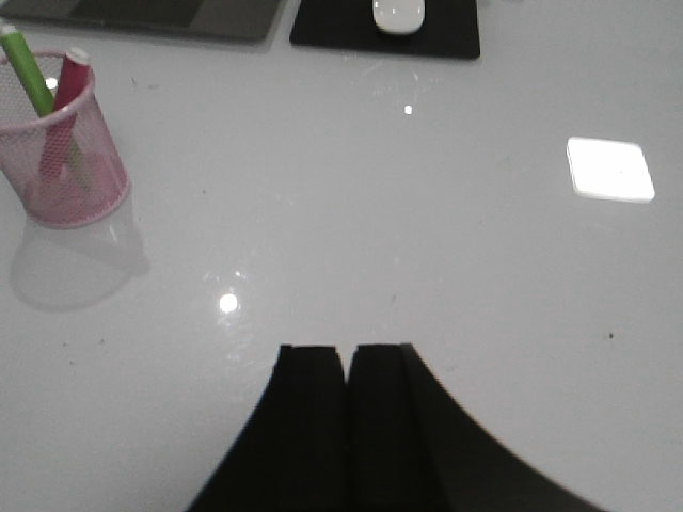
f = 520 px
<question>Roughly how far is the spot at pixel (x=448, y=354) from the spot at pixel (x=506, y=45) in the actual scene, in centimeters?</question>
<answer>Roughly 40.2 cm.</answer>
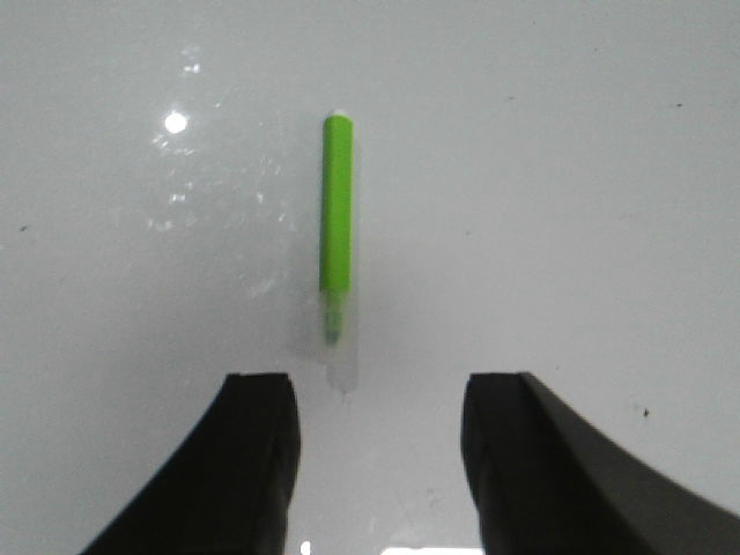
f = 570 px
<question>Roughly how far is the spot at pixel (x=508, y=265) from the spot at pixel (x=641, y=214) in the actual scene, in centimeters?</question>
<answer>Roughly 8.0 cm.</answer>
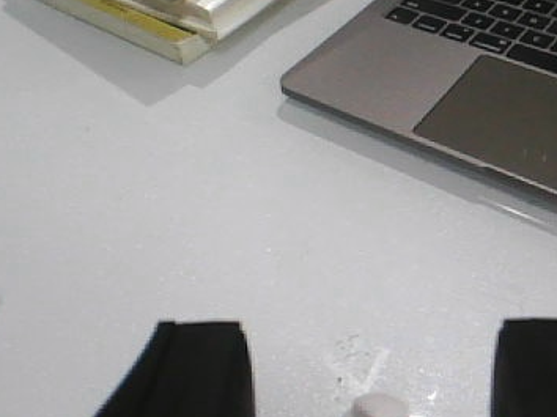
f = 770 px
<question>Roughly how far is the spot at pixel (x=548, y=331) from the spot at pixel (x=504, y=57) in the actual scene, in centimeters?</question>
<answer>Roughly 35.1 cm.</answer>
